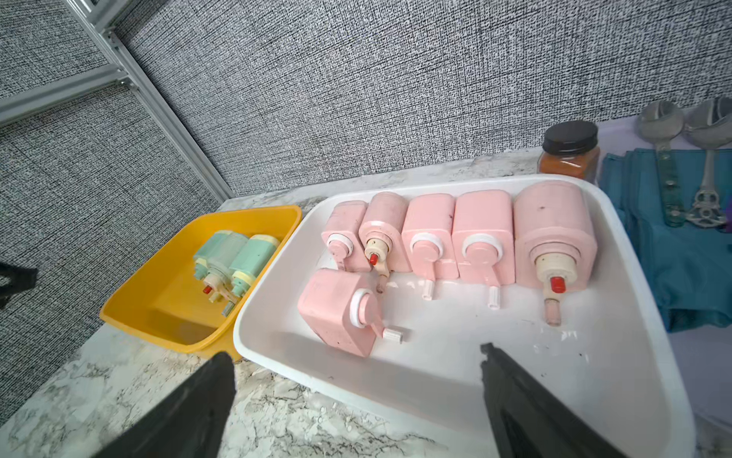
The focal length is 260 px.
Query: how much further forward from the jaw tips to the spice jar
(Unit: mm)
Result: Approx. 195 millimeters.
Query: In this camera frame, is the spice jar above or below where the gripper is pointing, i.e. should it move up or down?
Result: Up.
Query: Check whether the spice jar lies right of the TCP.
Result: Yes.
